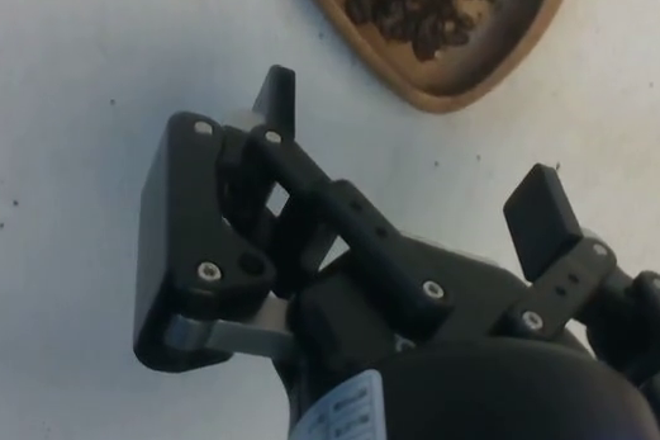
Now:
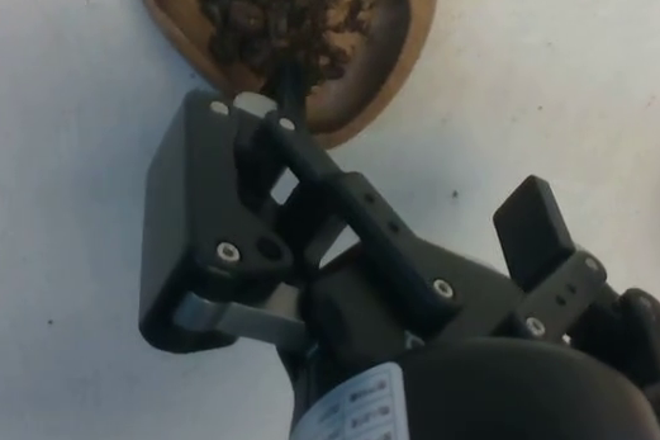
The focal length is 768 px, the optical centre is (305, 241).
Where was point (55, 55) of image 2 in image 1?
[194, 8]
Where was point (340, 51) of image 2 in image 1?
[467, 17]
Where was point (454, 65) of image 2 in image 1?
[573, 38]
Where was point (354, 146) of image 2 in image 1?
[465, 113]
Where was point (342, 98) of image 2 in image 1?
[463, 64]
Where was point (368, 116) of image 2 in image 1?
[488, 81]
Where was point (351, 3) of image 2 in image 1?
out of view
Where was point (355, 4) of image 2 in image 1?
out of view
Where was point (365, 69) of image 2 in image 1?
[489, 36]
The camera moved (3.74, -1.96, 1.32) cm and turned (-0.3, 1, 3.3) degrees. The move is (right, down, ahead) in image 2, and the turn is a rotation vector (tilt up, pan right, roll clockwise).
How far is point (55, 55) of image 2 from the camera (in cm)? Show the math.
Match in image 1: (194, 8)
Lens distortion: small
With the camera's turn undone = (194, 8) rotated by (0.3, -1, -3.3) degrees = (167, 10)
Shift in x = 167 - 55 = 112 px
Pixels from centre = 167 - 305 = -138 px
Depth = (focal length * move right - pixels from centre * move ahead) / shift = (768 * 3.74 - (-138) * 1.32) / 112 = (2872.32 - (-182.16)) / 112 = 3054.48 / 112 = 27.3 cm
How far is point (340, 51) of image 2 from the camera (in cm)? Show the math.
Match in image 1: (467, 17)
Lens distortion: small
With the camera's turn undone = (467, 17) rotated by (0.3, -1, -3.3) degrees = (440, 5)
Shift in x = 440 - 340 = 100 px
Pixels from centre = 440 - 305 = 135 px
Depth = (focal length * move right - pixels from centre * move ahead) / shift = (768 * 3.74 - 135 * 1.32) / 100 = (2872.32 - 178.2) / 100 = 2694.12 / 100 = 26.9 cm
